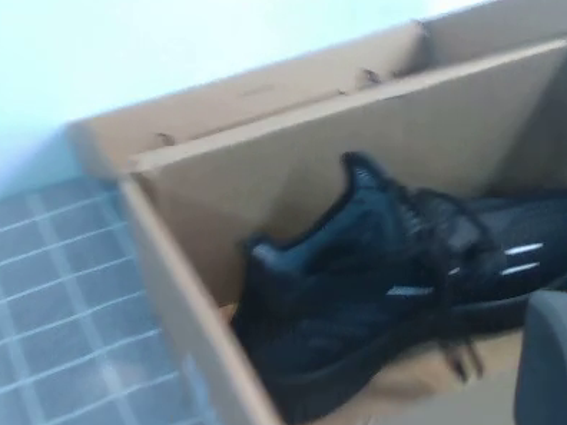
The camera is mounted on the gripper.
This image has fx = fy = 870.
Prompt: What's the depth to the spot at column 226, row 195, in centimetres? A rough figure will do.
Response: 53 centimetres

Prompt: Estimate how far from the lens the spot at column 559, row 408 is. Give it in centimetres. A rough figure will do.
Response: 8 centimetres

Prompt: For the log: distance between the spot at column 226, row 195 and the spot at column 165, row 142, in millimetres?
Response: 188 millimetres

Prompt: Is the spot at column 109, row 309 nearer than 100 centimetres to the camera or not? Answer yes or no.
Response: yes

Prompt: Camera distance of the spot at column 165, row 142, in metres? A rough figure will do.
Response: 0.70 metres

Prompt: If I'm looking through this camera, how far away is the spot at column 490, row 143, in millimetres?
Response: 595 millimetres

